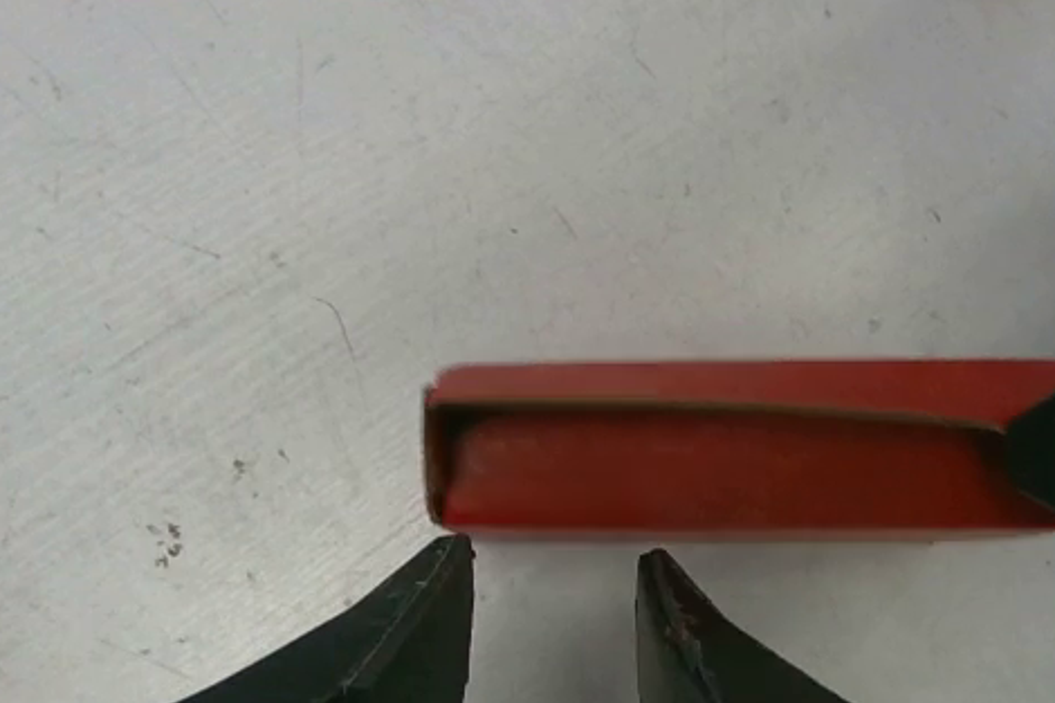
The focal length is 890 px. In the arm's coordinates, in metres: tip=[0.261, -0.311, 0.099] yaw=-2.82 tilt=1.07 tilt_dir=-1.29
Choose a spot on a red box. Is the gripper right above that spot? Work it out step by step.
Red box: at (618, 445)
Spot straight below the gripper: (545, 584)
Offset right in the picture: about 0.013 m
Offset up in the picture: about 0.023 m
Picture right, in the arm's axes = (cos(yaw), sin(yaw)) = (cos(-2.82), sin(-2.82)) = (-0.949, -0.316)
Picture up, in the arm's axes = (-sin(yaw), cos(yaw)) = (0.316, -0.949)
Move = offset right * picture right + offset up * picture up = 0.013 * (-0.949, -0.316) + 0.023 * (0.316, -0.949) = (-0.005, -0.026) m
Goal = tip + move = (0.261, -0.311) + (-0.005, -0.026) = (0.256, -0.337) m
Length of the move = sqrt((-0.005)^2 + (-0.026)^2) = 0.026 m
Lined up (within 0.02 m)? 0.026 >= 0.02, so no
